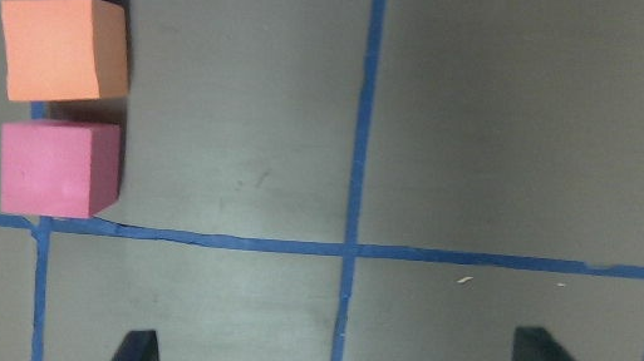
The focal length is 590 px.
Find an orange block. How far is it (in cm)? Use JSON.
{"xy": [65, 43], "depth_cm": 36.1}
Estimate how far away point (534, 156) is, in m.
0.42
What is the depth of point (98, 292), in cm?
45.7
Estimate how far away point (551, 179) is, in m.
0.42
